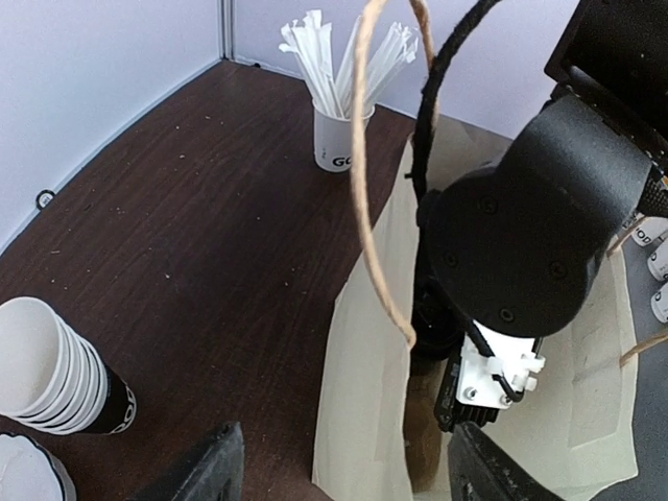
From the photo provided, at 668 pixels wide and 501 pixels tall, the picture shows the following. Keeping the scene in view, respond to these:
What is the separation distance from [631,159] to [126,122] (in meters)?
0.738

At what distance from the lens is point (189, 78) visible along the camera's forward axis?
65.6cm

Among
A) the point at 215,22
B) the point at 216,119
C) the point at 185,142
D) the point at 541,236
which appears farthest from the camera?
the point at 215,22

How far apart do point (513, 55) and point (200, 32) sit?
2.155 ft

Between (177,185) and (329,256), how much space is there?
0.841 ft

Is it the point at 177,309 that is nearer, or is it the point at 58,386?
the point at 58,386

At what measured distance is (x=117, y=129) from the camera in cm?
54.4

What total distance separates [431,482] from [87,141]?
28.84 inches

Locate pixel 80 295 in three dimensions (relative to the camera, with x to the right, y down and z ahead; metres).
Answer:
(-0.337, 0.045, 0.364)

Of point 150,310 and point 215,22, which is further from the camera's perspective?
point 215,22

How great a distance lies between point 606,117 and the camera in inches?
3.75

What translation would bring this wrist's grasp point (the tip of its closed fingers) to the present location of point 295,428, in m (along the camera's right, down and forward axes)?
(-0.050, 0.120, 0.240)

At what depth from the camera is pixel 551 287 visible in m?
0.084

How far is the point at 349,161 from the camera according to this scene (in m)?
0.525

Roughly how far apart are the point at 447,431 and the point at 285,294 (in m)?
0.273

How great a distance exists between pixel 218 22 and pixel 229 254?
2.023 ft

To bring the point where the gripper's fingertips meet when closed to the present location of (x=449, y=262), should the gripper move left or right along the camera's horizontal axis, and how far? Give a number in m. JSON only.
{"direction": "right", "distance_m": 0.033}

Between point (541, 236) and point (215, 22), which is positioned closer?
point (541, 236)

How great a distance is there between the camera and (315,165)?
0.542 m

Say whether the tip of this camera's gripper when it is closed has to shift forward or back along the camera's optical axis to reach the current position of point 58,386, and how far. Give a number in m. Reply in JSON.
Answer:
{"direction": "forward", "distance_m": 0.077}

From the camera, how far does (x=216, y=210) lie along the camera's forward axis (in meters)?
0.466

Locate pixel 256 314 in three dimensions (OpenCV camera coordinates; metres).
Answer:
(-0.101, 0.062, 0.395)

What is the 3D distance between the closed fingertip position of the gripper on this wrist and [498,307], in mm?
62

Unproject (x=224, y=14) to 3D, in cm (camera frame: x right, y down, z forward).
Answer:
(-27.6, -57.4, 64.8)

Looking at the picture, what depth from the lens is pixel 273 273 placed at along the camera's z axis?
1.403 feet

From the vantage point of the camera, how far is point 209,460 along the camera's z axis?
0.070 metres

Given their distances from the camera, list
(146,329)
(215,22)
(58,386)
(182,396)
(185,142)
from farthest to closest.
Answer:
(215,22) > (185,142) > (146,329) > (182,396) > (58,386)
